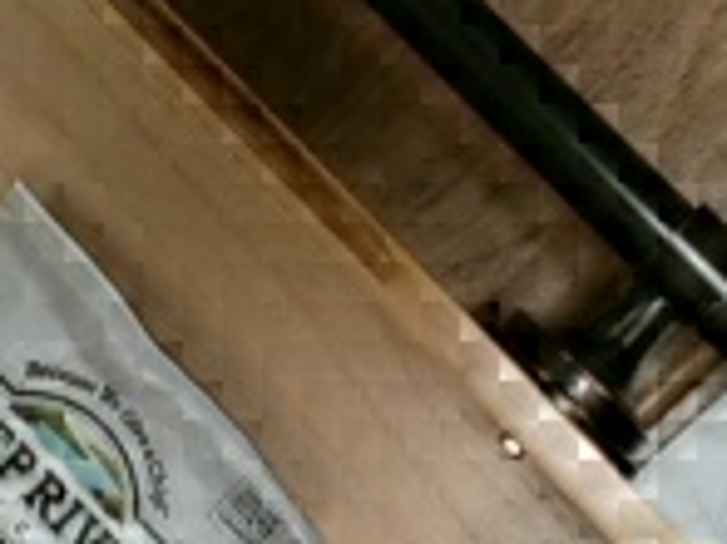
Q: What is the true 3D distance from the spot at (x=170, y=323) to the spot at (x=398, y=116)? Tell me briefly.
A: The distance of the spot at (x=170, y=323) from the spot at (x=398, y=116) is about 89 millimetres.
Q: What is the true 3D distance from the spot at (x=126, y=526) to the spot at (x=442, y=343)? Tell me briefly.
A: The distance of the spot at (x=126, y=526) from the spot at (x=442, y=343) is about 109 millimetres.
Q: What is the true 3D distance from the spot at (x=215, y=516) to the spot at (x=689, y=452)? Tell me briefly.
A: The distance of the spot at (x=215, y=516) from the spot at (x=689, y=452) is about 141 millimetres.
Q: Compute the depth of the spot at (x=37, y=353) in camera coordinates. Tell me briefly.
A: The spot at (x=37, y=353) has a depth from the camera of 413 millimetres.
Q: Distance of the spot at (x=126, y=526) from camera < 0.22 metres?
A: No.
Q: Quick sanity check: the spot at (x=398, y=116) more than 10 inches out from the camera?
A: Yes.
